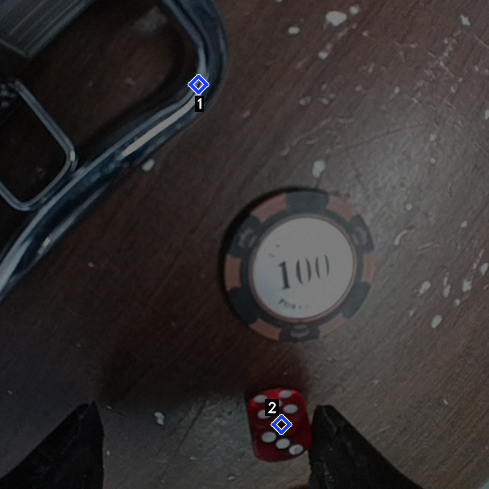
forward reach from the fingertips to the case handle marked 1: 1.9 cm
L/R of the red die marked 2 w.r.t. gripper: right
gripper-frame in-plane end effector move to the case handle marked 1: left by 0.2 cm, then up by 8.4 cm
